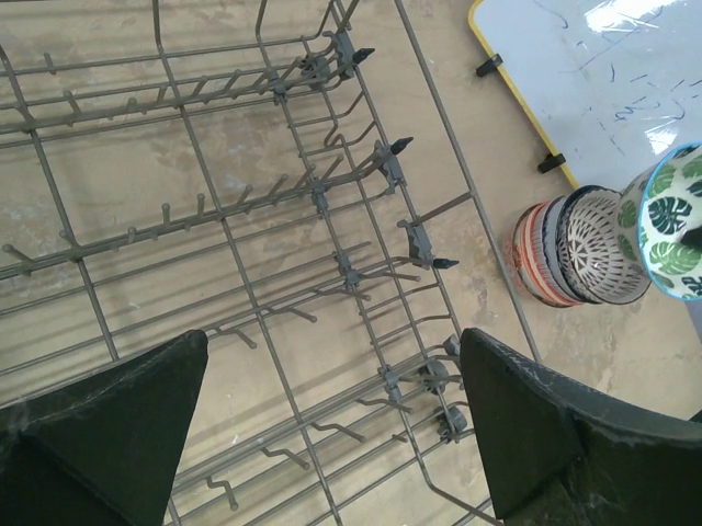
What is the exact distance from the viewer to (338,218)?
43.7 cm

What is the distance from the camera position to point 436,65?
0.524 metres

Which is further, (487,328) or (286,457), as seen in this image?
(487,328)

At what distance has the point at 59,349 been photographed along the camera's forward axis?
0.326 metres

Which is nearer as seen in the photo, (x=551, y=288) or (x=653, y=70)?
(x=551, y=288)

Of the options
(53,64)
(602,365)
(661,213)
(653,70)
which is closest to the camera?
(661,213)

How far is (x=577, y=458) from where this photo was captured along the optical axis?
7.2 centimetres

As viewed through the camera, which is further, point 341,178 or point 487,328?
point 487,328

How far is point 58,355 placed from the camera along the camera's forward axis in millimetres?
322

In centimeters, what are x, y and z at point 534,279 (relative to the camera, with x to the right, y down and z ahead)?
(18.1, 1.3, 43.1)

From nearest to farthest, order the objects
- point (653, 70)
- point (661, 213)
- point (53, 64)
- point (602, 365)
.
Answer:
1. point (661, 213)
2. point (53, 64)
3. point (653, 70)
4. point (602, 365)

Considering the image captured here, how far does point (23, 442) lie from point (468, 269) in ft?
1.504

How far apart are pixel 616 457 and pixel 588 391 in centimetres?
3.1

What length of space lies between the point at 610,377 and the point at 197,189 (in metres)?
0.537

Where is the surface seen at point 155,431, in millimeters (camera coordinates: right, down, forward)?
(-52, 43, 110)

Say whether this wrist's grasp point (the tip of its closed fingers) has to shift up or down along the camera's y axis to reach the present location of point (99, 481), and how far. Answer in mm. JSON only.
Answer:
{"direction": "down", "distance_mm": 19}

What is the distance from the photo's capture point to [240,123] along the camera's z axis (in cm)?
41.6

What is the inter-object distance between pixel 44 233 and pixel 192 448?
21.0 centimetres

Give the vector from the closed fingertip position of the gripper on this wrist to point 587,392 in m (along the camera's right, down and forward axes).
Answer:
(0.057, 0.002, -0.059)

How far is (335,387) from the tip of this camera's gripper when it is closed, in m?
0.270

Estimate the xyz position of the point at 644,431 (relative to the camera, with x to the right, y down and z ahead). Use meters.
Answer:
(0.042, 0.024, 0.062)

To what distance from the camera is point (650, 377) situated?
56.8cm

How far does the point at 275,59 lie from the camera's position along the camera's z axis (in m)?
0.441

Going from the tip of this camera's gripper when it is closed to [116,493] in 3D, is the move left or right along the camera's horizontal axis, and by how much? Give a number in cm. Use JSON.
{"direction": "left", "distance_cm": 4.4}

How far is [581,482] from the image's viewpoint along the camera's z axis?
0.070 metres

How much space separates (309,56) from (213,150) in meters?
0.139

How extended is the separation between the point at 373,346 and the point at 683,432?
37.1cm
